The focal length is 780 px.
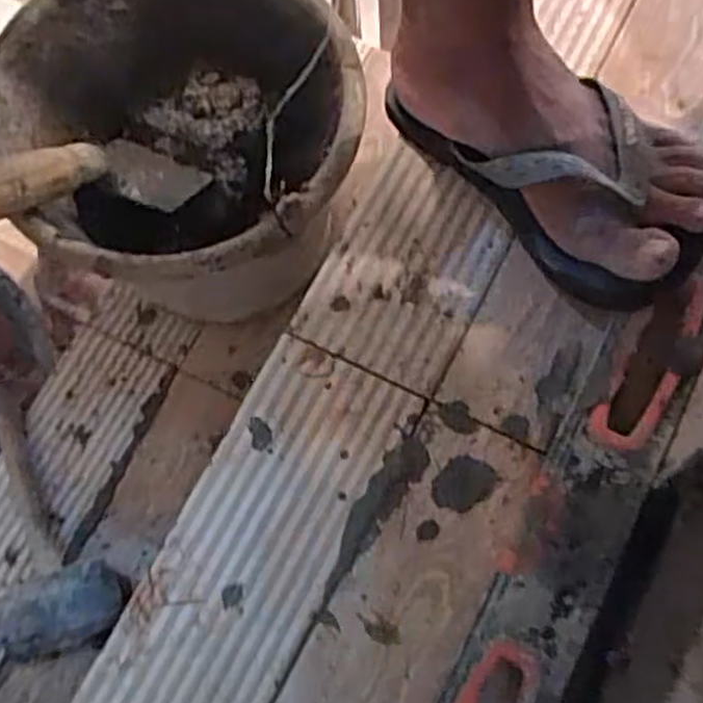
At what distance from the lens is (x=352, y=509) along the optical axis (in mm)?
455

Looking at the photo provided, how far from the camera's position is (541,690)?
0.39 m

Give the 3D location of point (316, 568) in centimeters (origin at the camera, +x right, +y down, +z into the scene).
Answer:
(-2.0, 12.7, 44.5)

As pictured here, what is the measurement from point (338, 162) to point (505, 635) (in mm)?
360

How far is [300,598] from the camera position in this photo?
0.44m

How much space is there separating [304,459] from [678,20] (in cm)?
40.9

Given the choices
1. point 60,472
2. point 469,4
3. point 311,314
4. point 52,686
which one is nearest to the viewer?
point 469,4

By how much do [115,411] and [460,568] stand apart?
1.369 ft

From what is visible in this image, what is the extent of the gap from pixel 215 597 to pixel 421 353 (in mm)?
191

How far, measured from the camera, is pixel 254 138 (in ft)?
2.37

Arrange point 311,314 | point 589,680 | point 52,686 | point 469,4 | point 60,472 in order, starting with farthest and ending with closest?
point 60,472, point 52,686, point 311,314, point 469,4, point 589,680

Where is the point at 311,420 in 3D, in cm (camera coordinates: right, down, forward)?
(-2.3, 4.4, 47.7)

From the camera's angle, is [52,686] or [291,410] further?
[52,686]

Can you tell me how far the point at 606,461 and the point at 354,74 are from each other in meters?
0.36

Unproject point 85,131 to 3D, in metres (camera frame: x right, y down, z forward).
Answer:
(-0.228, -0.185, 0.731)

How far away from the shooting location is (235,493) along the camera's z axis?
0.46m

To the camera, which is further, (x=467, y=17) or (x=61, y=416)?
(x=61, y=416)

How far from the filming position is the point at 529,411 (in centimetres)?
47.0

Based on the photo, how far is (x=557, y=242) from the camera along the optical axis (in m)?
0.47

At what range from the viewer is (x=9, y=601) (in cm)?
62.6

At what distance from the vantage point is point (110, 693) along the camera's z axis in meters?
0.42

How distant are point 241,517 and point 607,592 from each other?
0.21 meters

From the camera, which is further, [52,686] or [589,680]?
[52,686]
